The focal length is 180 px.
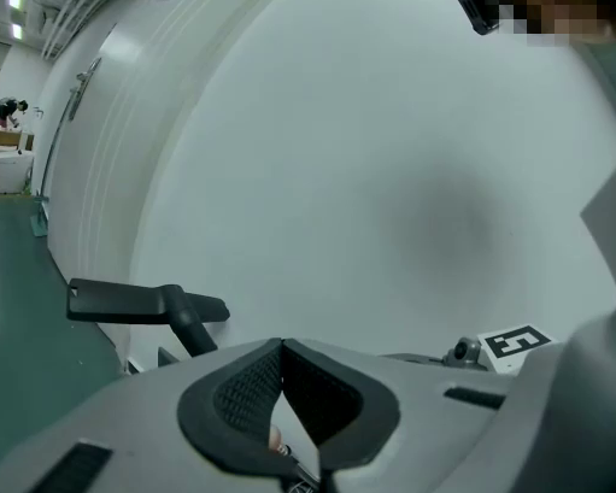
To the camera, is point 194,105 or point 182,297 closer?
point 182,297

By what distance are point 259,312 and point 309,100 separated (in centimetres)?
41.6

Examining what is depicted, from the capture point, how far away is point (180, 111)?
0.30 metres

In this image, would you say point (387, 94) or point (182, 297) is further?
point (387, 94)

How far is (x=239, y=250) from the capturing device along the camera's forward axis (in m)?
0.33

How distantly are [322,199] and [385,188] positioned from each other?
10.7cm

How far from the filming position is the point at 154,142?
0.32 m

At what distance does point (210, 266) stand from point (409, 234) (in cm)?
37.9

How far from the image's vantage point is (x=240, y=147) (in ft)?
1.01

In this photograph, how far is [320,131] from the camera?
29.2 cm

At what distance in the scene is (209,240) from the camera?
332mm

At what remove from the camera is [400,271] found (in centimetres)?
30.3

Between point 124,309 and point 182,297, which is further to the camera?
point 182,297

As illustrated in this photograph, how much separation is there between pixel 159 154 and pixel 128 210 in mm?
179

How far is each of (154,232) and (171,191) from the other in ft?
0.36

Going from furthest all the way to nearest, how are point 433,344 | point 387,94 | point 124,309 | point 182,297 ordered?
1. point 433,344
2. point 387,94
3. point 182,297
4. point 124,309

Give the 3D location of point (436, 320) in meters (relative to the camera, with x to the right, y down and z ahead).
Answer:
(0.249, 0.136, 0.302)

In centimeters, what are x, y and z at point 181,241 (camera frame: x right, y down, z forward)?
(-27.4, -1.2, 34.0)

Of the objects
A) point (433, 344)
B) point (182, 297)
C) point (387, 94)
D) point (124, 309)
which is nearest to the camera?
point (124, 309)

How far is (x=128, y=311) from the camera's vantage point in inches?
5.54

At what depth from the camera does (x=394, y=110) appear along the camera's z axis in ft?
0.90

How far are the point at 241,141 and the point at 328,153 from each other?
0.541 feet

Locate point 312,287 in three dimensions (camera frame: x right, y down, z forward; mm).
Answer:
(9, 73, 321)
